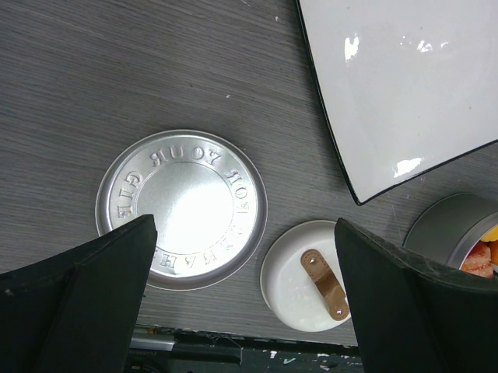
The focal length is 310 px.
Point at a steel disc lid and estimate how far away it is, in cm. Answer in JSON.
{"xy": [185, 176], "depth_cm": 25.5}
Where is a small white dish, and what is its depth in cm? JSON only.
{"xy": [291, 294], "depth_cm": 27.3}
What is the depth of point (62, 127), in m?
0.23
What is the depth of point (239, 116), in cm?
25.4
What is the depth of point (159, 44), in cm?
22.9
